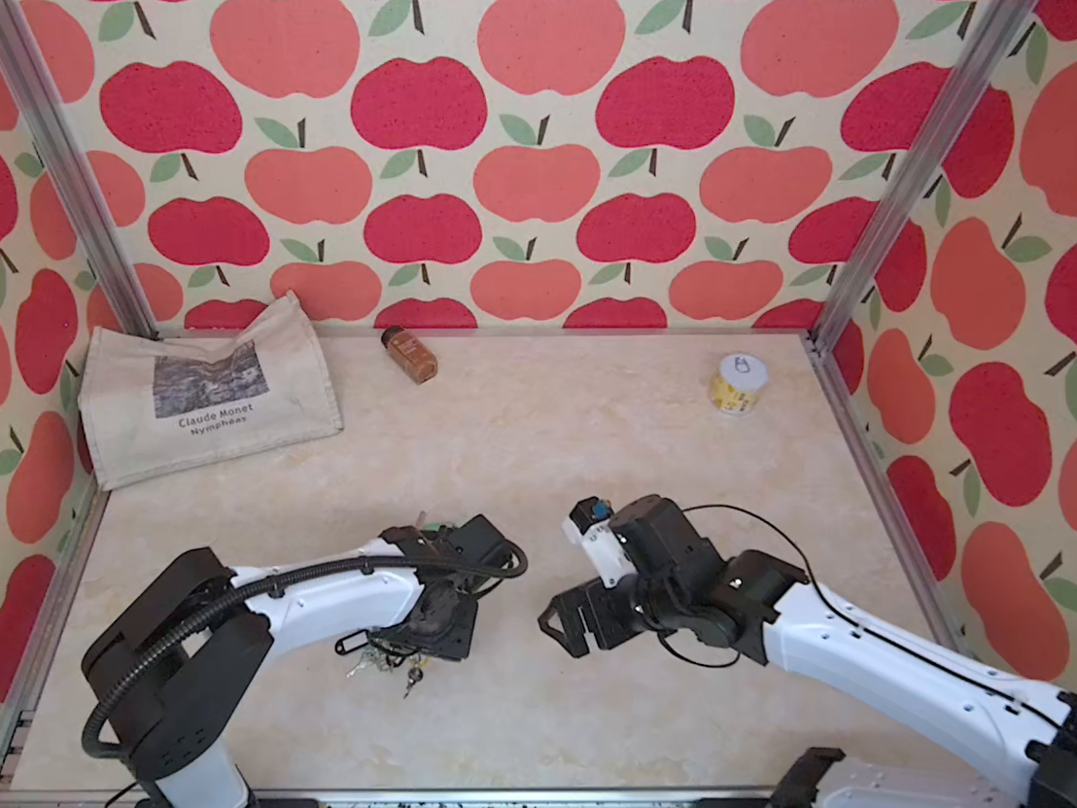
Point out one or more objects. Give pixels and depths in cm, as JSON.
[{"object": "small amber bottle", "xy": [408, 351], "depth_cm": 116.2}]
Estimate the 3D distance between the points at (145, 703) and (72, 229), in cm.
86.0
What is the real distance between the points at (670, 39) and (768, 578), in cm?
69.6
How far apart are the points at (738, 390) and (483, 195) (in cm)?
49.1
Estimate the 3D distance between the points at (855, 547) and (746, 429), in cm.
22.6
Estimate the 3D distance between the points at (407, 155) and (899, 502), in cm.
89.7
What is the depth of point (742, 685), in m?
0.856
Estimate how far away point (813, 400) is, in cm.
115.6
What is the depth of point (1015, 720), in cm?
44.0
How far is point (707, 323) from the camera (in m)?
1.260
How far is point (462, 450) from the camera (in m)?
1.088
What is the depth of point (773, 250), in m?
1.153
